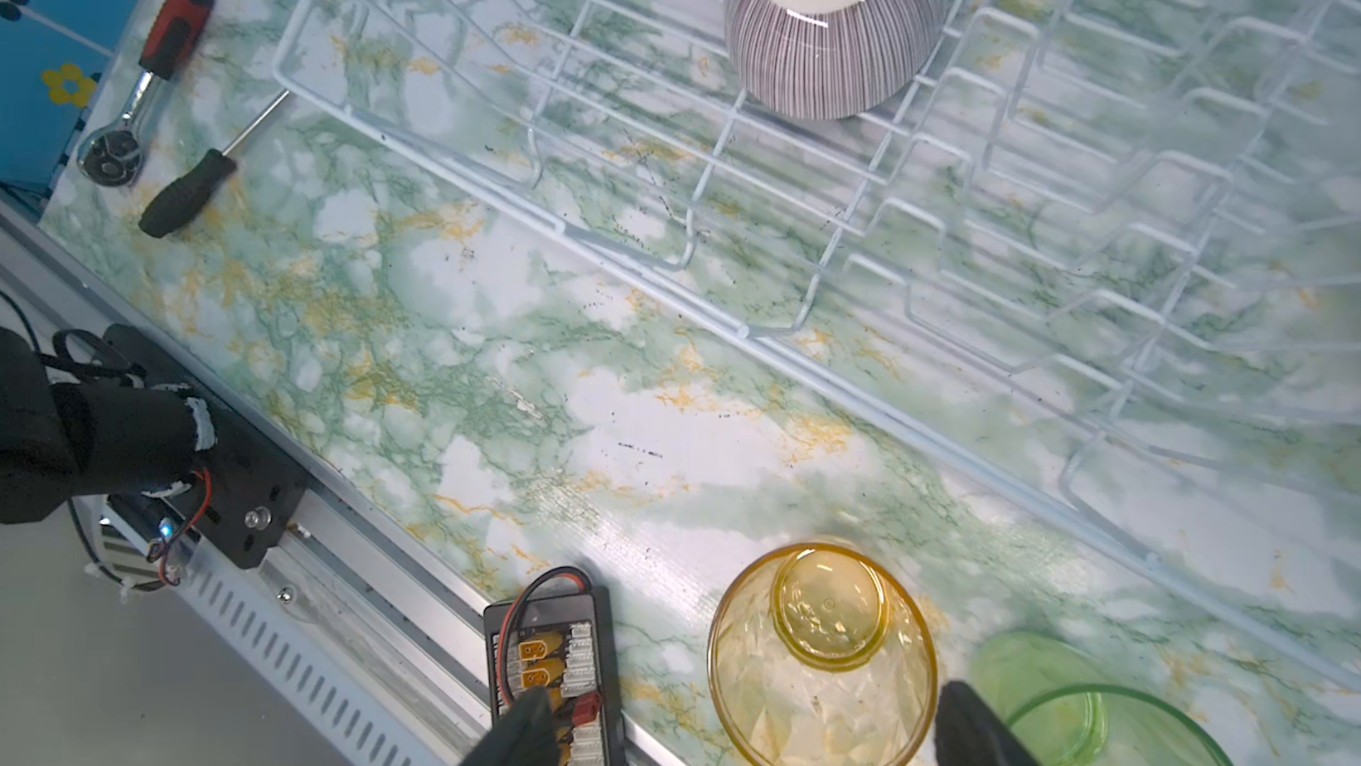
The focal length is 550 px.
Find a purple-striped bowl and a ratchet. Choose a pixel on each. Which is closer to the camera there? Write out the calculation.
Purple-striped bowl: at (836, 18), depth ≈ 24.0 cm
Ratchet: at (152, 76), depth ≈ 40.3 cm
Depths: 24.0 < 40.3
Closer to the camera: purple-striped bowl
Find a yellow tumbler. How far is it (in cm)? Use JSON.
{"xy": [824, 681], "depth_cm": 28.7}
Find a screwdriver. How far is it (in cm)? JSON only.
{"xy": [194, 188], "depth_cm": 38.3}
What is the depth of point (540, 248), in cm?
34.0
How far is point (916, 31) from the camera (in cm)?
25.1
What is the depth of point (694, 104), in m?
0.325
